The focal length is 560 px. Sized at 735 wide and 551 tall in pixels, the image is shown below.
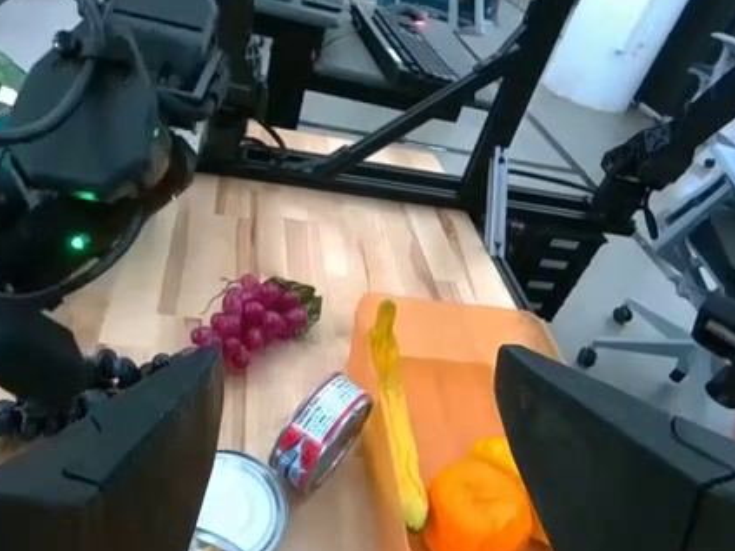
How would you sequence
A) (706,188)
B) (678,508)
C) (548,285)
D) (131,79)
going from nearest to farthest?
(678,508) → (131,79) → (548,285) → (706,188)

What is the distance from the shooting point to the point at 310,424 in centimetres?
38.0

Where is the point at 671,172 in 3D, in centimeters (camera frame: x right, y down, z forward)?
(43.3, -14.8, 84.7)

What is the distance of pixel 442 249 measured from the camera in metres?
0.753

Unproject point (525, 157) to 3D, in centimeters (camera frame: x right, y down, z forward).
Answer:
(93.3, -70.7, 345.7)

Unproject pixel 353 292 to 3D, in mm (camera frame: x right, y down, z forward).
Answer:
(-17, 19, 627)

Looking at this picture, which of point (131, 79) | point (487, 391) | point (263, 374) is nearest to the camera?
point (131, 79)

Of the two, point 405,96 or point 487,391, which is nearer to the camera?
point 487,391

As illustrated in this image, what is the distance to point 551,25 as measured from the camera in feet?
2.284

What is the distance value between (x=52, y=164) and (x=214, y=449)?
19.4cm

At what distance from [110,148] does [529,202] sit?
2.454ft

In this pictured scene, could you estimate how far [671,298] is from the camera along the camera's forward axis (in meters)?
2.635

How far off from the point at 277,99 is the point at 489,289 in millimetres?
570

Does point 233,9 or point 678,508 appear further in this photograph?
point 233,9

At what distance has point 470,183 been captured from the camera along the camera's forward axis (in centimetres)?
83.0

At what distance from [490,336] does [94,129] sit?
1.398ft

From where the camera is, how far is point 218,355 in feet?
0.333

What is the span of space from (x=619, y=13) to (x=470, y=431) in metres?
4.508

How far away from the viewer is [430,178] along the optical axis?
863 mm

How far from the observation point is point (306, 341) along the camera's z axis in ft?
1.794

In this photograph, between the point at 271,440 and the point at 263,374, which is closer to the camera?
the point at 271,440

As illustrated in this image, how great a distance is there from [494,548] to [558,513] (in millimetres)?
326

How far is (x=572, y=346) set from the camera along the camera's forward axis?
2.164 meters
